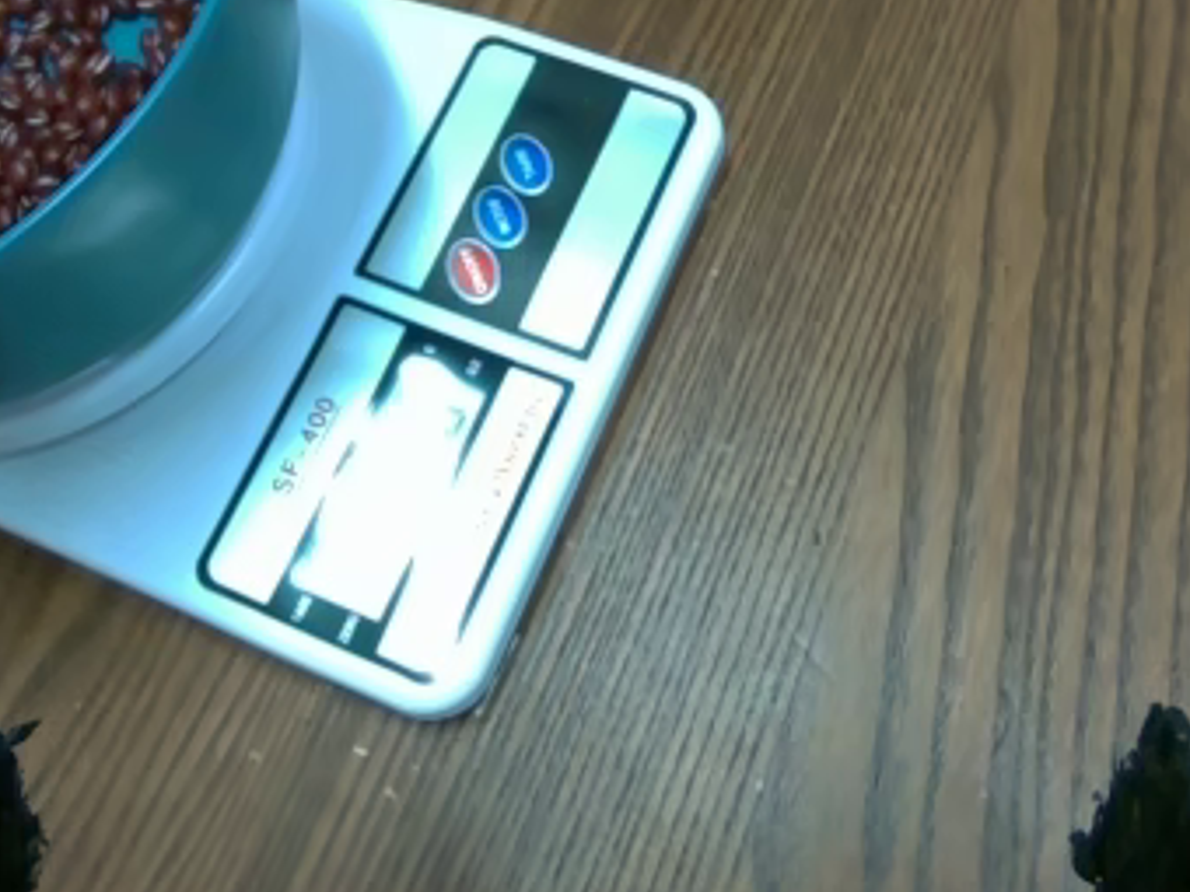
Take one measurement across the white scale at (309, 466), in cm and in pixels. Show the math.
Real size ≈ 15.0 cm
Edge pixels: (145, 594), (410, 3)
Size in pixels = √((410 − 145)² + (594 − 3)²) = 648 px
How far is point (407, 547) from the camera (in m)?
0.229
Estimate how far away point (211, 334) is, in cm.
24.2
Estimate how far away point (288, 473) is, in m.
0.236
